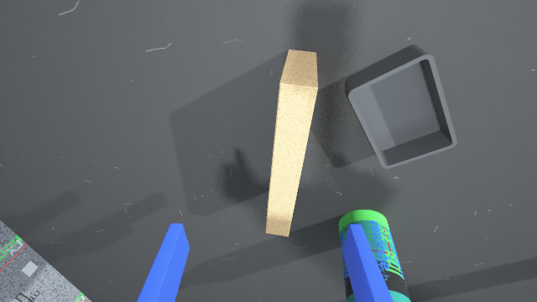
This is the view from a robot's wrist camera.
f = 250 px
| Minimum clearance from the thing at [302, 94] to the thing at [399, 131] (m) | 0.027 |
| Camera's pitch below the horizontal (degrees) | 52 |
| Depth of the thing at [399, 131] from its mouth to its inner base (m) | 0.022 |
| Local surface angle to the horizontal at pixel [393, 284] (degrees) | 90 |
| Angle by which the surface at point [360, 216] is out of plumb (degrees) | 1 |
